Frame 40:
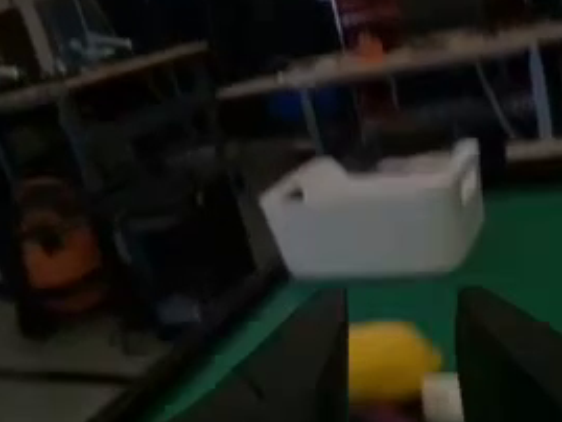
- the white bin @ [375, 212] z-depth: 0.59 m
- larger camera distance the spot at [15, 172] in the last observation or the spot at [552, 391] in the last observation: The spot at [15, 172] in the last observation
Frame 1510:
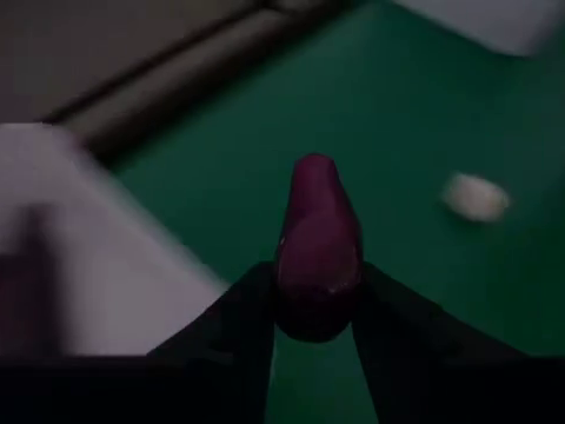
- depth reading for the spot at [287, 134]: 0.33 m
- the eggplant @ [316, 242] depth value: 0.09 m
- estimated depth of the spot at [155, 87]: 0.33 m
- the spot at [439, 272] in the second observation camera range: 0.27 m
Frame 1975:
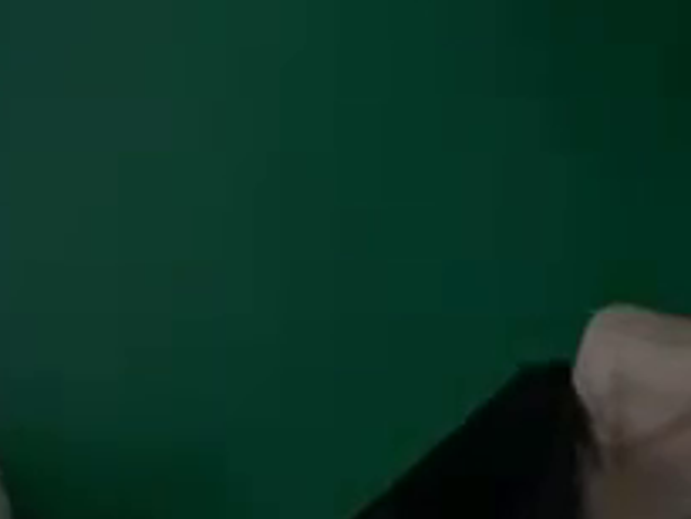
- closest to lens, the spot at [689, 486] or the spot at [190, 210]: The spot at [689, 486]
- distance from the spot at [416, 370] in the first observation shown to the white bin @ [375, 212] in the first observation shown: 0.20 m
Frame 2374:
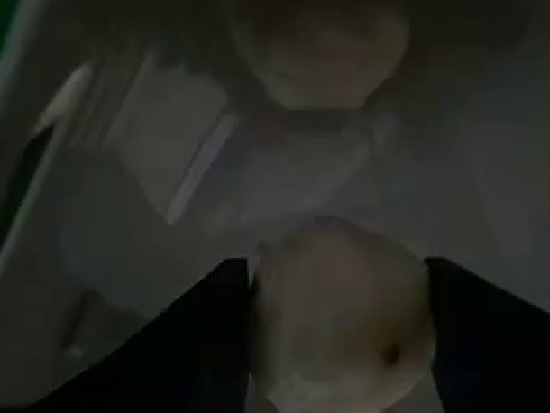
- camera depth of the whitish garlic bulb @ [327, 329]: 0.09 m
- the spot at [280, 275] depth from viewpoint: 0.10 m
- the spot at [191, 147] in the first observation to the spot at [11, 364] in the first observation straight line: 1.64 m
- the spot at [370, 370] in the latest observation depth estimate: 0.09 m
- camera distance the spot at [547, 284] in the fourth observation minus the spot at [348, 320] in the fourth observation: 0.10 m
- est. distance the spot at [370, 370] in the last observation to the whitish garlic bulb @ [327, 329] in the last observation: 0.01 m
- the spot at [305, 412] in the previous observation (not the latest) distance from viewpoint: 0.29 m
